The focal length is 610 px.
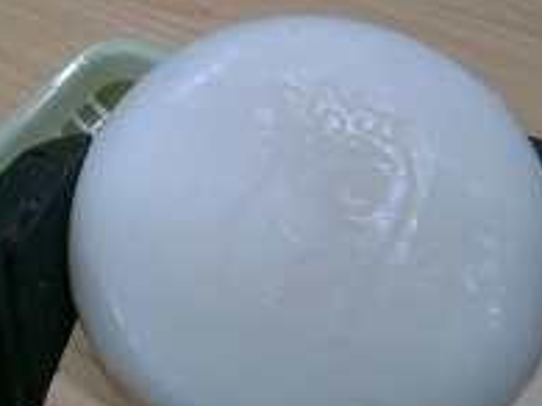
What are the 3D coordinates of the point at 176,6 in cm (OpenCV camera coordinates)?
(-4.2, -8.7, 25.9)

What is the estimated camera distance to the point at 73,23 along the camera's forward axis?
0.256 m

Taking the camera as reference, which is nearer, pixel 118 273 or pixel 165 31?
pixel 118 273

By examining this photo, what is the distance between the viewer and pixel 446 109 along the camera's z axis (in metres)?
0.080

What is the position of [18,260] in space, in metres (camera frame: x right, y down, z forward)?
(-0.029, 0.007, 0.069)

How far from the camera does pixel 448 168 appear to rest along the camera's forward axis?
0.251 ft

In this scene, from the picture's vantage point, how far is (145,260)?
7.4 cm

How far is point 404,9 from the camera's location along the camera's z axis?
25.4 centimetres

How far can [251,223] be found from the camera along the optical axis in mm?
74

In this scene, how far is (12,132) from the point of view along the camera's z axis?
18.6cm

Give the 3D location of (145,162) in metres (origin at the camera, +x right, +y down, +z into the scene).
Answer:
(-0.016, -0.005, 0.078)

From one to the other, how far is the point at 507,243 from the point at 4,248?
6.0cm

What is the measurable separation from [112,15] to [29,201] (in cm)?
20.3

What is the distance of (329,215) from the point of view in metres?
0.074

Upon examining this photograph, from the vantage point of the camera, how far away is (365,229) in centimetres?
7.4

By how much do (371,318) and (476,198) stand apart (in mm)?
20

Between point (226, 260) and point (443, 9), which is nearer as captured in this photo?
point (226, 260)

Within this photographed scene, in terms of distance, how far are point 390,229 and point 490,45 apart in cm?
19.6

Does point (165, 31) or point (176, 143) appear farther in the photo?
point (165, 31)

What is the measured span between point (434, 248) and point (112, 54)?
16.0cm
